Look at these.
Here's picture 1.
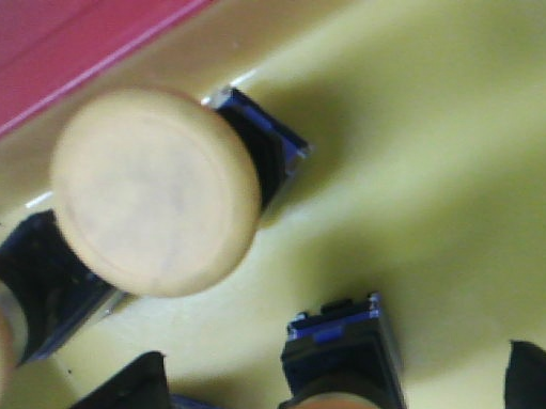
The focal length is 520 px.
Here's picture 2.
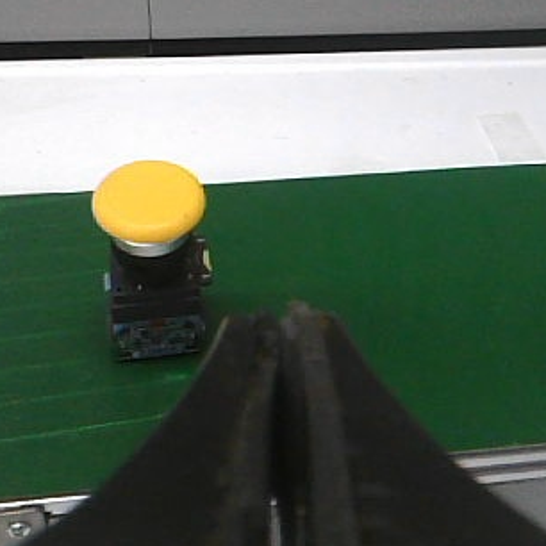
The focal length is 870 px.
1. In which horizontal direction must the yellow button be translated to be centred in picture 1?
Right.
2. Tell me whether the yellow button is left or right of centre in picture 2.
Left.
